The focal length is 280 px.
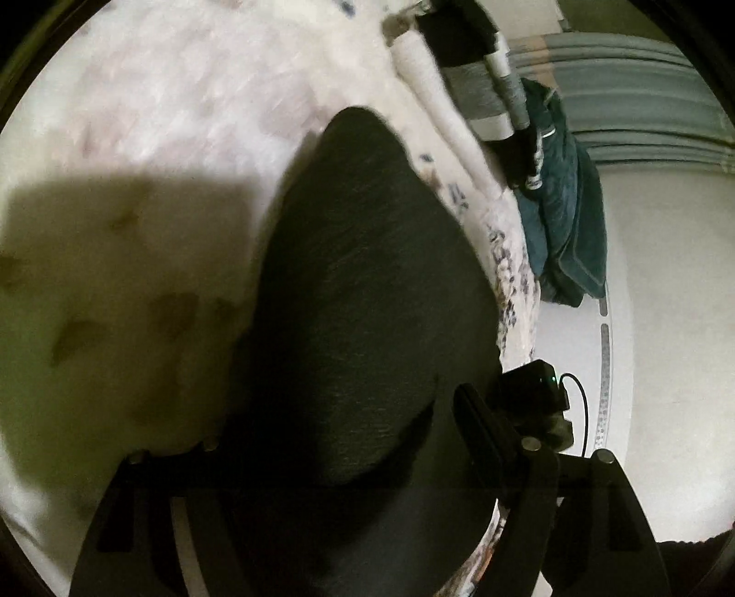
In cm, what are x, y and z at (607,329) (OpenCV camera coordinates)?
(87.8, 7.4, 74.2)

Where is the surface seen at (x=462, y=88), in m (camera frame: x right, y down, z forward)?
(0.092, -0.212, 0.197)

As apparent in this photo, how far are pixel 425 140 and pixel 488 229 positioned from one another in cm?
18.9

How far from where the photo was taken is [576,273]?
65.6 centimetres

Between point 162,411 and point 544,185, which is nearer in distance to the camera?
point 162,411

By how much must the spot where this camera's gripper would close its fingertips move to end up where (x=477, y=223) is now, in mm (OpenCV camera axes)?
(131, -135, 173)

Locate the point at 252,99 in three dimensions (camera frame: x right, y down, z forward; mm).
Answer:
(-43, -78, 77)

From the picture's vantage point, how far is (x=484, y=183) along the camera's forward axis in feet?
1.000

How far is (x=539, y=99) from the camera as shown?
0.429m

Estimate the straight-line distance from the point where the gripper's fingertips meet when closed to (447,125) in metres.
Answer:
0.260

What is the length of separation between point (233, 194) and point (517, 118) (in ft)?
0.906

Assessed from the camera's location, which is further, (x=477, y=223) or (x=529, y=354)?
(x=529, y=354)

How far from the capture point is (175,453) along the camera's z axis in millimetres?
63

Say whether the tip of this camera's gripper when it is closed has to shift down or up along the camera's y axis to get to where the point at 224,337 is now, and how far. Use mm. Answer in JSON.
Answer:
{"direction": "up", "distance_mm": 26}

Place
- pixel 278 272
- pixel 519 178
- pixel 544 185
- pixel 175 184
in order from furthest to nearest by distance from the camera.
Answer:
pixel 544 185 > pixel 519 178 > pixel 278 272 > pixel 175 184

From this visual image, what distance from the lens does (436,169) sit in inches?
8.37

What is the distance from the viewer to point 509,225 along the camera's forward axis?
47.2 centimetres

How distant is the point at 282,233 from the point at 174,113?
0.058 meters

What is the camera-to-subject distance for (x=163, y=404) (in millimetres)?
62

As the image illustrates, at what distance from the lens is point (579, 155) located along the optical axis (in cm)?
62.5

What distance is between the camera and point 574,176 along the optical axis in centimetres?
57.2

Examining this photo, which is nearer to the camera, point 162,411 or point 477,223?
point 162,411

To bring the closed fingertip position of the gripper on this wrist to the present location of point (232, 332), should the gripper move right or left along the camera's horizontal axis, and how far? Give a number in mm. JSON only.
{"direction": "left", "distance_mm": 42}

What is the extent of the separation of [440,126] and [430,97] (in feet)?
0.119

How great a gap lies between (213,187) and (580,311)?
1.133 metres

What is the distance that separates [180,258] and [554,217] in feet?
2.560

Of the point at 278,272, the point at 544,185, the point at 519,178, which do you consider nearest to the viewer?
the point at 278,272
